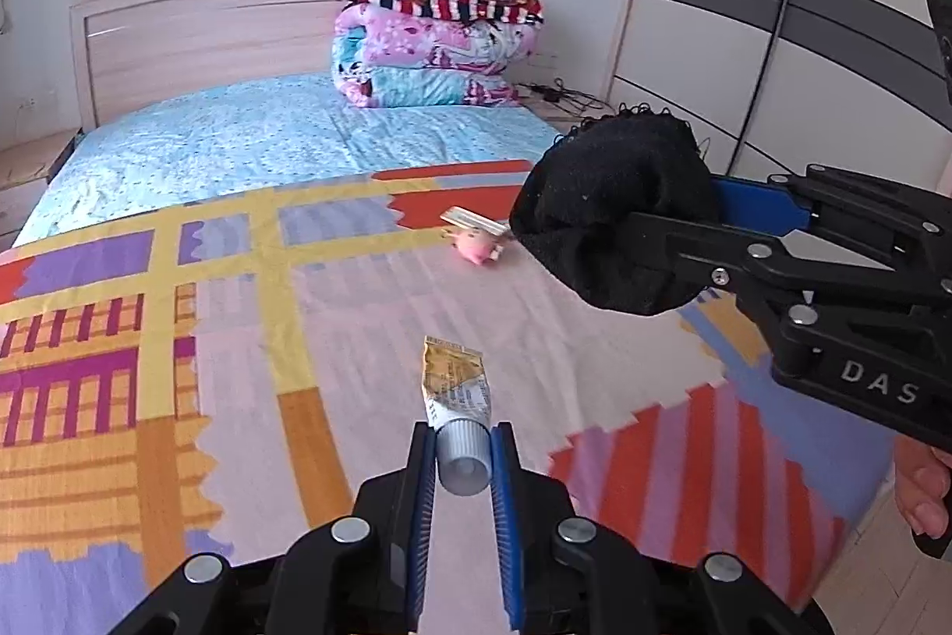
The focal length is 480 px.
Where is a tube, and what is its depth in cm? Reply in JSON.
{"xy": [454, 379], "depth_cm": 14.0}
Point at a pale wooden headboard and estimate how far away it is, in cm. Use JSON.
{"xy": [164, 41], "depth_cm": 130.8}
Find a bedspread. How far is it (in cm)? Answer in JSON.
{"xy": [159, 386], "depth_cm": 24.7}
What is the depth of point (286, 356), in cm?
28.2
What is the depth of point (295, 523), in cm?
20.8
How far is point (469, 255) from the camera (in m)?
0.366
